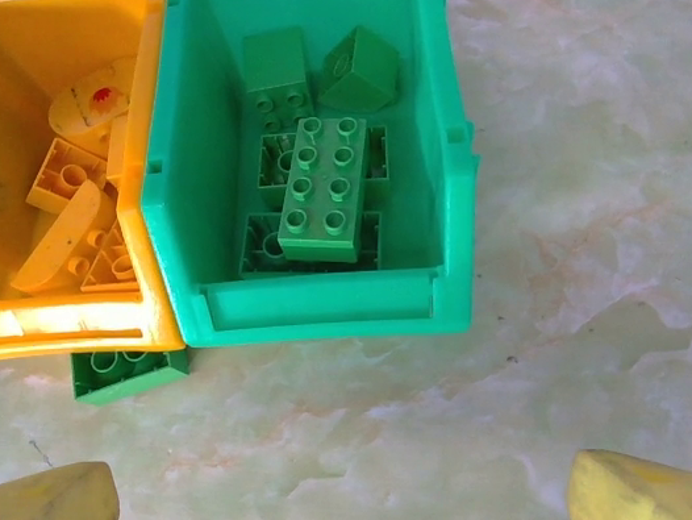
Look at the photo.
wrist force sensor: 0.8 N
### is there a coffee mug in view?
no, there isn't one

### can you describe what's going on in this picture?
two open plastic bins, one orange and one teal green, sit side by side on a pale marbled surface. the orange one has orange toy blocks in it and the green one has green blocks. another green block is on the surface by the front of the orange bin.

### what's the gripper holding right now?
nothing, it's empty

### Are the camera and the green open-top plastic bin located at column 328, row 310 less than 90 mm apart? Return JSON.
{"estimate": false}

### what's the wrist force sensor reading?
the wrist force sensor reads 0.8 N.

